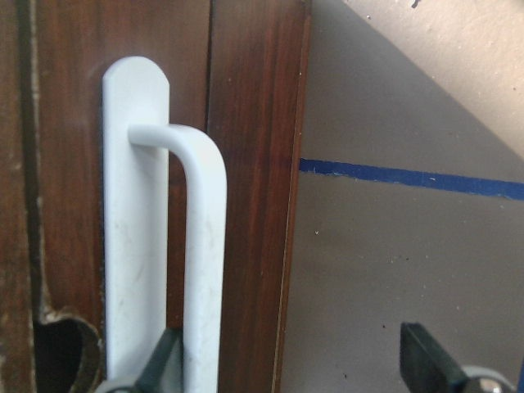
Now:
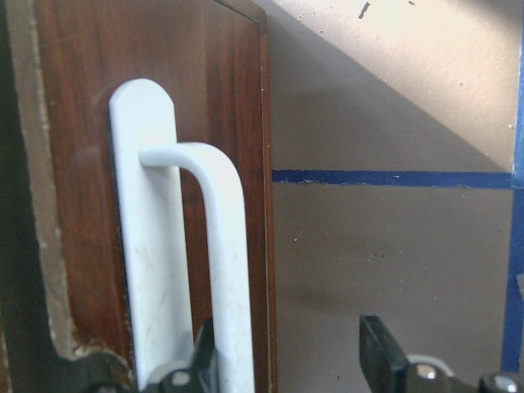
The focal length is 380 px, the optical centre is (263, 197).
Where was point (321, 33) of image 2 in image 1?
[369, 19]
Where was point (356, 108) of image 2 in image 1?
[398, 103]
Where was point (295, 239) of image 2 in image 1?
[317, 232]
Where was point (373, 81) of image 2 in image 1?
[420, 76]
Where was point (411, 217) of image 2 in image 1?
[443, 222]
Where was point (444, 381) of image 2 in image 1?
on the gripper
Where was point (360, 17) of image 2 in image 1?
[413, 6]
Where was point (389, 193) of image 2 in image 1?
[422, 195]
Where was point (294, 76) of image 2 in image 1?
[334, 63]
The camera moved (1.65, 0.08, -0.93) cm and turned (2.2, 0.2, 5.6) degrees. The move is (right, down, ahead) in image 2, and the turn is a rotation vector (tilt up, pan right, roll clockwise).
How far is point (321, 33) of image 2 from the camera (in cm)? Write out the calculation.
Match in image 1: (369, 19)
Lens distortion: small
Without the rotation = (369, 19) rotated by (-2.2, -0.2, -5.6) degrees = (349, 27)
Disparity in x = 349 − 321 = 28 px
Pixels from centre = 349 − 263 = 86 px
Depth = (focal length × move right − pixels from centre × move ahead) / disparity = (380 × 1.65 − 86 × (-0.93)) / 28 = (627 − (-79.98)) / 28 = 706.98 / 28 = 25.2 cm
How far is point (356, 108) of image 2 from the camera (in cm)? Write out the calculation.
Match in image 1: (398, 103)
Lens distortion: small
Without the rotation = (398, 103) rotated by (-2.2, -0.2, -5.6) degrees = (386, 106)
Disparity in x = 386 − 356 = 30 px
Pixels from centre = 386 − 263 = 123 px
Depth = (focal length × move right − pixels from centre × move ahead) / disparity = (380 × 1.65 − 123 × (-0.93)) / 30 = (627 − (-114.39)) / 30 = 741.39 / 30 = 24.7 cm
